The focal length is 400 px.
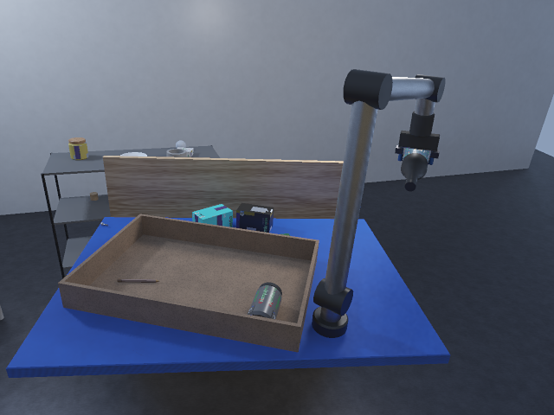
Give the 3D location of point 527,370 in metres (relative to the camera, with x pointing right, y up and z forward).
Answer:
(1.213, -0.790, 1.938)

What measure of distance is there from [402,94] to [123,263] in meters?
0.90

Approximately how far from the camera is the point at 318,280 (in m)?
1.18

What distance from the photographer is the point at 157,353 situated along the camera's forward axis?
0.89 metres

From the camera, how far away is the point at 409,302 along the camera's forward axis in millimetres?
1108

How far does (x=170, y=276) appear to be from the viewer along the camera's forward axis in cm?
114.9

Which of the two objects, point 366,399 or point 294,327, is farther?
point 366,399

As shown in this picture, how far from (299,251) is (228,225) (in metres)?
0.29

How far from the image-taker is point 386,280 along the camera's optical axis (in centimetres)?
119.6

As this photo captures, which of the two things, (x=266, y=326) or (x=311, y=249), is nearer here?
(x=266, y=326)

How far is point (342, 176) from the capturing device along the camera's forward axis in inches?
32.90

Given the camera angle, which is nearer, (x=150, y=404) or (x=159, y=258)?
(x=159, y=258)

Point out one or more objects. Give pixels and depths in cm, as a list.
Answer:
- box [254, 217]: 140.2 cm
- jar [267, 301]: 96.5 cm
- bottle [414, 167]: 117.4 cm

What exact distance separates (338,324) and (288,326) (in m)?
0.14

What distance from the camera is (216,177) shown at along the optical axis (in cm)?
153.9

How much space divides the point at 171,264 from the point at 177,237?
0.494ft

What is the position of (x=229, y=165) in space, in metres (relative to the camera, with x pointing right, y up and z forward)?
(-0.179, 0.160, 1.523)

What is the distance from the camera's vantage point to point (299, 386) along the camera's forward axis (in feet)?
5.84
